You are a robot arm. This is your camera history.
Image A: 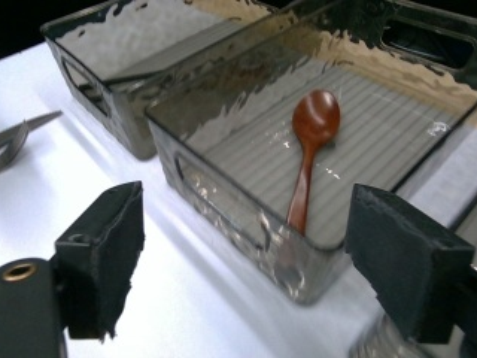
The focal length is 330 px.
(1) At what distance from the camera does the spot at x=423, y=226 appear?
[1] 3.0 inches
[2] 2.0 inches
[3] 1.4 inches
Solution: [1]
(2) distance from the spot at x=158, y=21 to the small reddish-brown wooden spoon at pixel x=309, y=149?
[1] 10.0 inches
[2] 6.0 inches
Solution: [1]
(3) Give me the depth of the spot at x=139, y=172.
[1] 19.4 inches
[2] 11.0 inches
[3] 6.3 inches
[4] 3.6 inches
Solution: [2]
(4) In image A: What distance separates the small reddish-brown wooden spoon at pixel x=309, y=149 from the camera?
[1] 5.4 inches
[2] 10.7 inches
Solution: [2]
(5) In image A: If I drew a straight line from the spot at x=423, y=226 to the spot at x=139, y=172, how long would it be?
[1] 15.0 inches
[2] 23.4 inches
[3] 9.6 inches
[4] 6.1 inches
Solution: [3]
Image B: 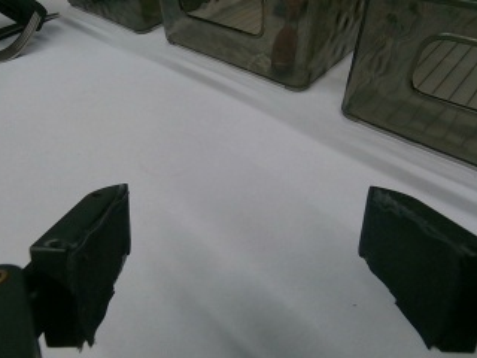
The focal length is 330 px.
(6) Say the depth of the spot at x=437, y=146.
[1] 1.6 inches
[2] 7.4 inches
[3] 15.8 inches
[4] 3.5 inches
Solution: [2]
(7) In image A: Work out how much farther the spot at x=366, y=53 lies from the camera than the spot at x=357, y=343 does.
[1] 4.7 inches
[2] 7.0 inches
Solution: [2]
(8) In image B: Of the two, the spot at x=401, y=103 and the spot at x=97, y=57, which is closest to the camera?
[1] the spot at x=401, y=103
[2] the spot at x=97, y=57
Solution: [1]
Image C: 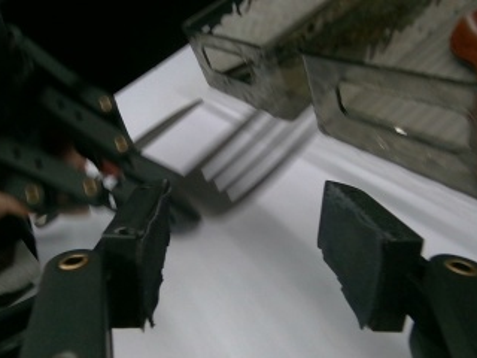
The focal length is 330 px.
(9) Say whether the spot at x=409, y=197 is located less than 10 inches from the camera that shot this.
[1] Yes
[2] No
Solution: [1]
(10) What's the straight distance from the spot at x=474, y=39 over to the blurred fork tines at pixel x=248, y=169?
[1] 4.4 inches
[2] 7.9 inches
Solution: [2]
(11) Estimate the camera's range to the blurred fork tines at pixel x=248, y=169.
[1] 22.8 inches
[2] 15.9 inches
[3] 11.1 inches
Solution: [3]
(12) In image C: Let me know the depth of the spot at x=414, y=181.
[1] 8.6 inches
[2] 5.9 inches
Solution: [1]
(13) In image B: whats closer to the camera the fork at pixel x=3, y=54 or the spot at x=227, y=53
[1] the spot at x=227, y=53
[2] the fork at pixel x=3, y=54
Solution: [1]
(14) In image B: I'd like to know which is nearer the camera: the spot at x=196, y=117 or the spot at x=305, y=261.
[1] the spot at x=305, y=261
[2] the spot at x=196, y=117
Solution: [1]
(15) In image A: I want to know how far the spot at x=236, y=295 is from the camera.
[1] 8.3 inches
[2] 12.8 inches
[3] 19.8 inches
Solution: [1]
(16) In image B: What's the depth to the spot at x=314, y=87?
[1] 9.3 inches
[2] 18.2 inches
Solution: [1]
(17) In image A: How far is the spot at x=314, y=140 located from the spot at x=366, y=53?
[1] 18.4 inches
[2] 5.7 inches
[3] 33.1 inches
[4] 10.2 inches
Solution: [2]
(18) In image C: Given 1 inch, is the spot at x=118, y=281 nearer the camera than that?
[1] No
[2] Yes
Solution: [1]
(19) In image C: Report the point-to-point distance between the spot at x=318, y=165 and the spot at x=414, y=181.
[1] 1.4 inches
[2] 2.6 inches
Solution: [2]
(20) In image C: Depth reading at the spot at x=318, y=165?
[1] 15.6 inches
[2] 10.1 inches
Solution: [2]
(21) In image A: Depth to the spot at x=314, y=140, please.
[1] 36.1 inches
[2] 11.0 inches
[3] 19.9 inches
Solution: [2]
